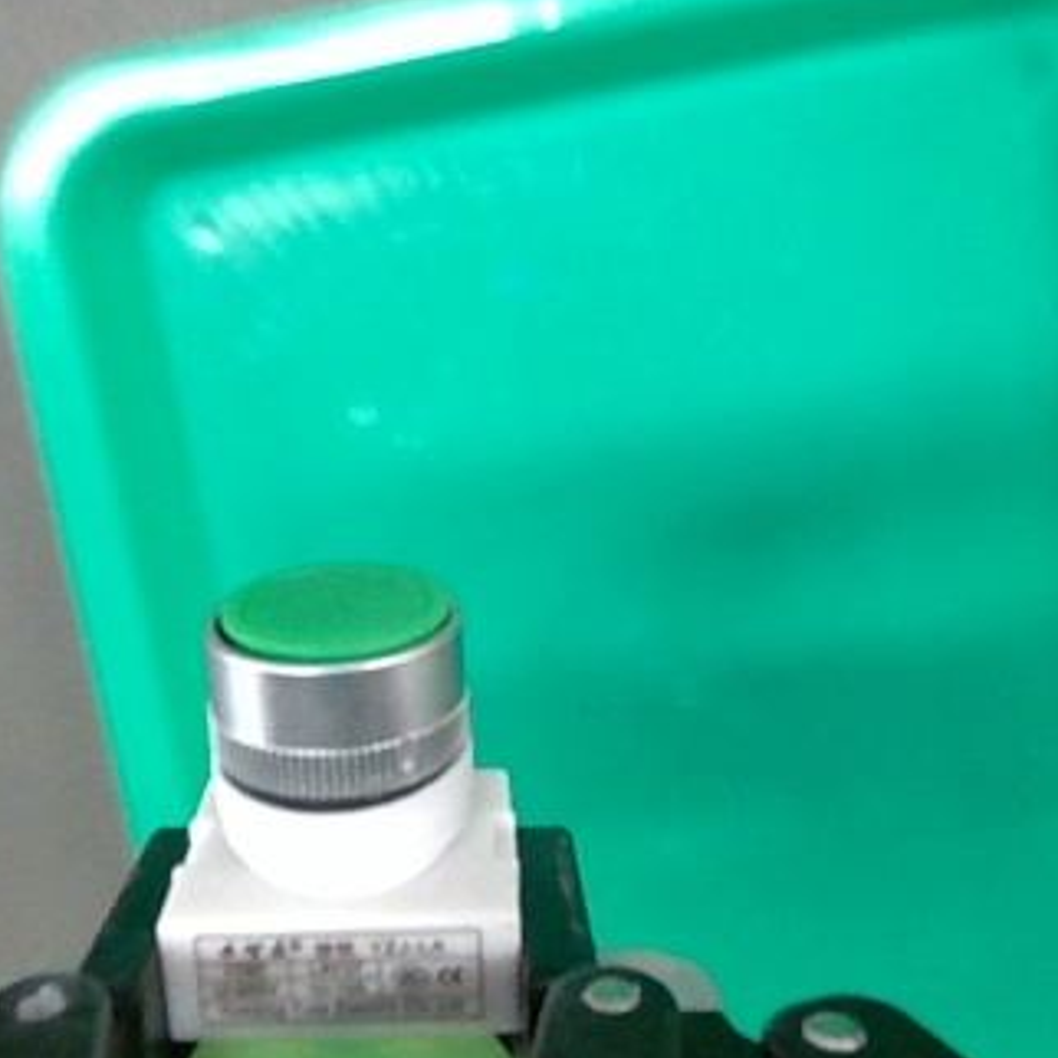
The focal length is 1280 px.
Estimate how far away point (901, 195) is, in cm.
28.4
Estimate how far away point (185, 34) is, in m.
0.289
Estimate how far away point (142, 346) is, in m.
0.293
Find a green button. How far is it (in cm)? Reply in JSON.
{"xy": [326, 609], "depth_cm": 13.6}
